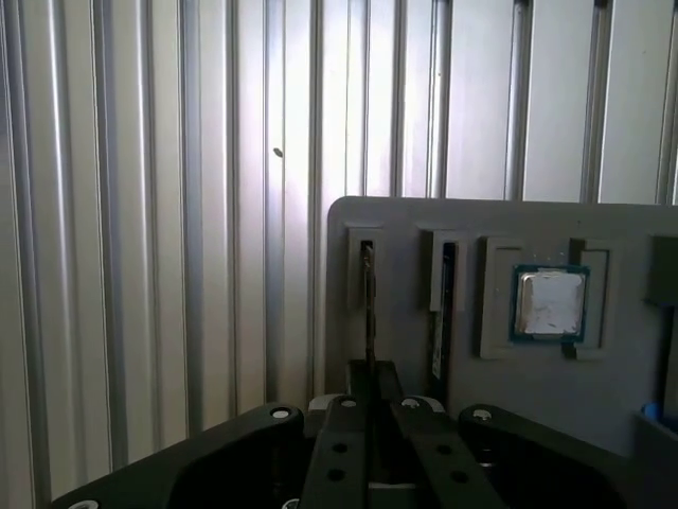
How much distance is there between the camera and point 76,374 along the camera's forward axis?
20.9cm

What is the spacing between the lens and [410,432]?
0.095 m

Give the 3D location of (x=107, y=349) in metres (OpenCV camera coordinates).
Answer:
(-0.117, 0.045, 0.208)

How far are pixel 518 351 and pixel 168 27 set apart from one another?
22.9 centimetres

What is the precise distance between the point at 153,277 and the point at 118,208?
37 mm

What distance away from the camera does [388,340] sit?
205mm

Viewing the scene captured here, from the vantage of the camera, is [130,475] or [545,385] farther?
[545,385]

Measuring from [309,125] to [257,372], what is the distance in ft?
0.411

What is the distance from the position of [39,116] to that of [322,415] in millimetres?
194

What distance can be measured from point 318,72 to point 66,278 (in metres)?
0.159

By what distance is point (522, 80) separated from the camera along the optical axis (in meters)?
0.202

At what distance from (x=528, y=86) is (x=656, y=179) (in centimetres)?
8.1

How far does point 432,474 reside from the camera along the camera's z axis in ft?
0.252

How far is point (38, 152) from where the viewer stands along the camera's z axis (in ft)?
0.648

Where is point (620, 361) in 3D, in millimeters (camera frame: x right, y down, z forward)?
(142, 51, 209)

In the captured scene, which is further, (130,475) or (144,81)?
(144,81)

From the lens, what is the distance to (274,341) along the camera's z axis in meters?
0.211

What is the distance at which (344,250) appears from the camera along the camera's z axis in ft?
0.655

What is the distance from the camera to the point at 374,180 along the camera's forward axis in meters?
0.204

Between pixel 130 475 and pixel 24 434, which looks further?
pixel 24 434

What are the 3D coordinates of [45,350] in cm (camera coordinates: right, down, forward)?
(-14.8, 4.6, 20.7)
